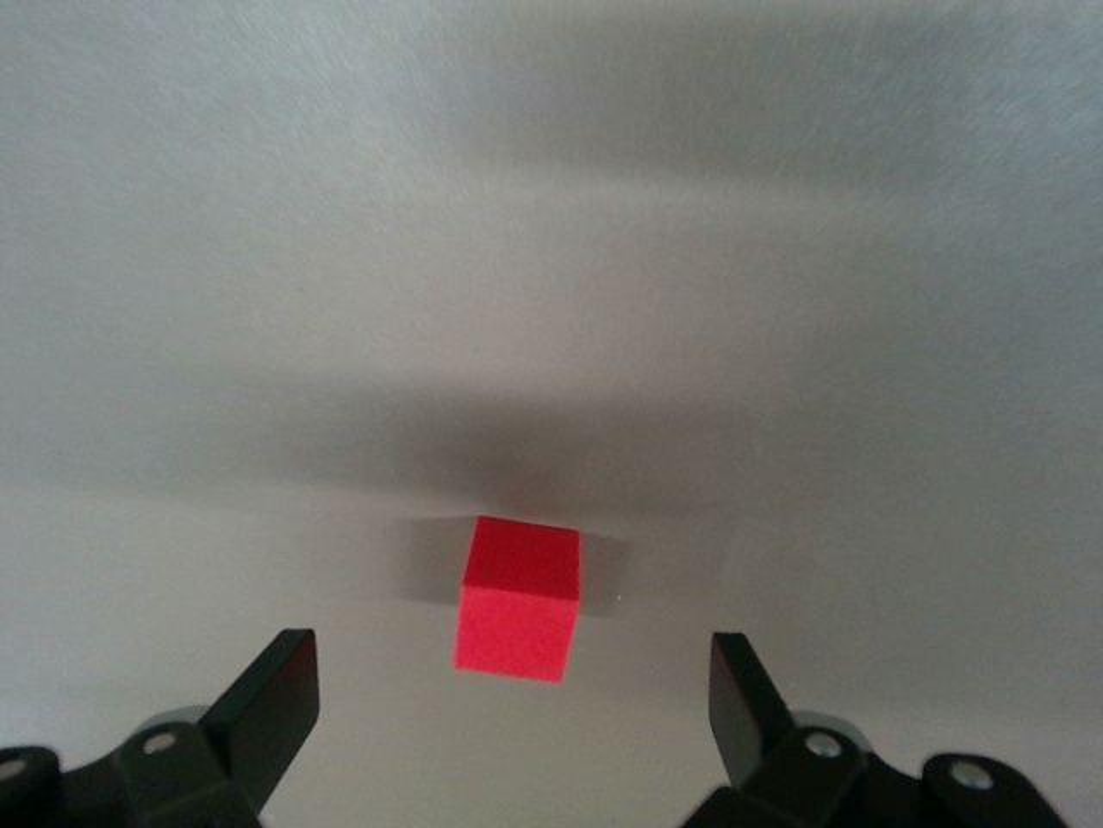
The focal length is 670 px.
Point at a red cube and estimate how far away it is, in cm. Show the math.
Pixel: (519, 599)
Endpoints: (508, 676), (531, 525)
Size in the image = √((531 - 508)² + (676 - 525)²) = 153 px
Actual size ≈ 4.6 cm
Depth = focal length · actual size / size in the image = 670 · 4.6 / 153 = 20.1 cm
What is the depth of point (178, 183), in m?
0.176
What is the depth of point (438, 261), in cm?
18.3
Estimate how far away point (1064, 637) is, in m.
0.231
